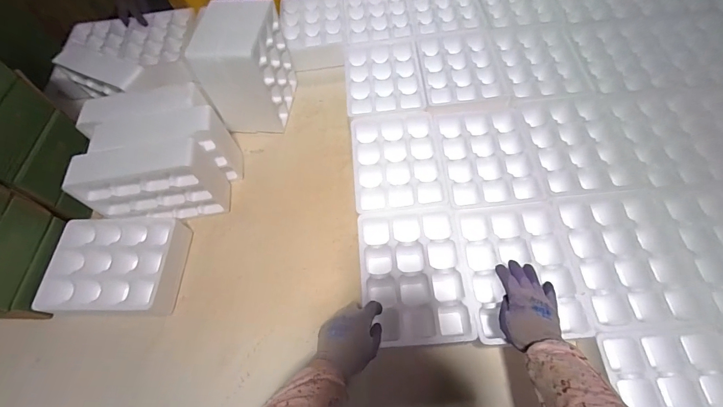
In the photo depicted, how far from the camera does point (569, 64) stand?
2.921ft

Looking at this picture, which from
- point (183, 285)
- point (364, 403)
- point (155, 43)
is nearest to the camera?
point (364, 403)

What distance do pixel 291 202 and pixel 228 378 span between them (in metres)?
0.371

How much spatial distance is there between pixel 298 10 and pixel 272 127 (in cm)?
43.6

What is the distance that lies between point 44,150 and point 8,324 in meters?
0.380

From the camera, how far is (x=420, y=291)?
67.4cm

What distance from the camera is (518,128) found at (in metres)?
0.792

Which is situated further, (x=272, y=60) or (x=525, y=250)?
(x=272, y=60)

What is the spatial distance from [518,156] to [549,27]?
1.589 feet

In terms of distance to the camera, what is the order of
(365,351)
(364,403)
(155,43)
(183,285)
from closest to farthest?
(365,351) → (364,403) → (183,285) → (155,43)

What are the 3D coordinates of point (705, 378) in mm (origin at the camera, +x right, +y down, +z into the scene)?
(534, 272, 546)

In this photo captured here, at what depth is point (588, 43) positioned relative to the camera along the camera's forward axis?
927 millimetres

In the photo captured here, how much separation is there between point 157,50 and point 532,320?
45.36 inches

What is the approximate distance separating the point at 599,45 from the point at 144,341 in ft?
4.181

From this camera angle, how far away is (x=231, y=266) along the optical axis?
0.748 m

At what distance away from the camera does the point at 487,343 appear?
0.570m

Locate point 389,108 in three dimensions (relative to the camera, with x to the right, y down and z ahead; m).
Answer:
(0.068, -0.230, 0.848)

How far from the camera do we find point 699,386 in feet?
1.704

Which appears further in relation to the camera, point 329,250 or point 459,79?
point 459,79

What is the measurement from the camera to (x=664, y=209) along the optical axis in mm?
677

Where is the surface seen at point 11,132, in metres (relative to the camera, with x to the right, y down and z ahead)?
(-0.664, -0.135, 0.667)

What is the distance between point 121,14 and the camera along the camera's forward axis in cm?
104.9

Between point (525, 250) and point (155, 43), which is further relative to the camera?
point (155, 43)
